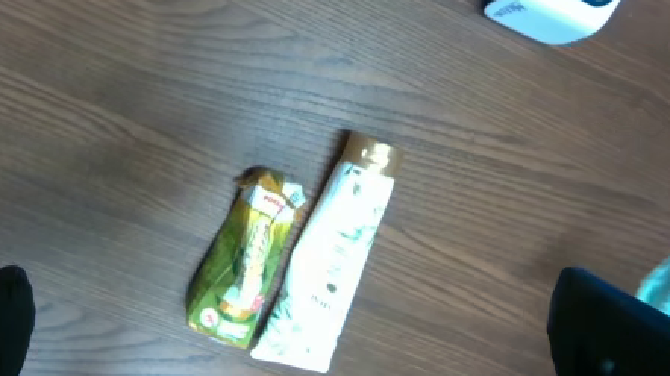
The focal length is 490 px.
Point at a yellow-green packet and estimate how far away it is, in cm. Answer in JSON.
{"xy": [235, 276], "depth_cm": 37.8}
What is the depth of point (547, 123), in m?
0.476
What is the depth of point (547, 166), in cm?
47.7
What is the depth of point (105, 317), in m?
0.405
